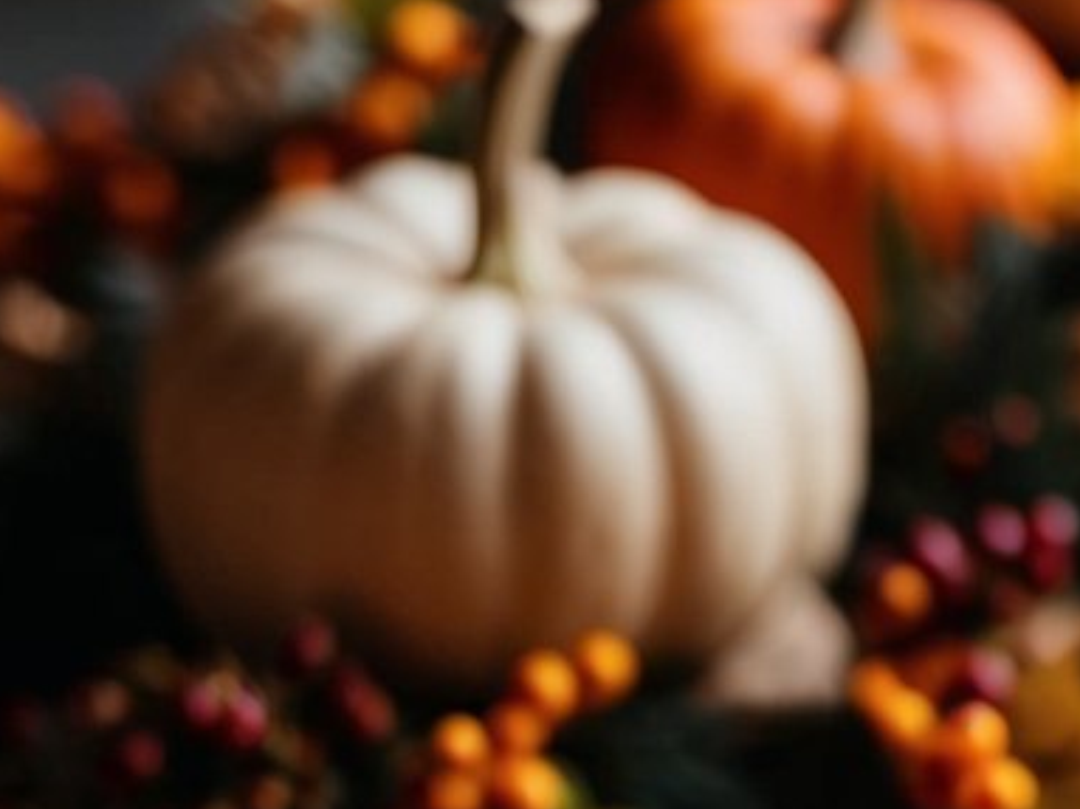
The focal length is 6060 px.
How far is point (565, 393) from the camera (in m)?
1.039
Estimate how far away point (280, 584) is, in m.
1.059
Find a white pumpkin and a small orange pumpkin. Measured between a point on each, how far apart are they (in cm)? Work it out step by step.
White pumpkin: pixel (497, 404), depth ≈ 104.0 cm
Small orange pumpkin: pixel (836, 100), depth ≈ 122.6 cm
Difference across the image ≈ 10.5 cm
Depth difference = 122.6 - 104.0 = 18.6 cm
Total distance = sqrt(difference across the image^2 + depth difference^2) = sqrt(10.5^2 + 18.6^2) = 21.4 cm
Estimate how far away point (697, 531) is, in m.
1.058
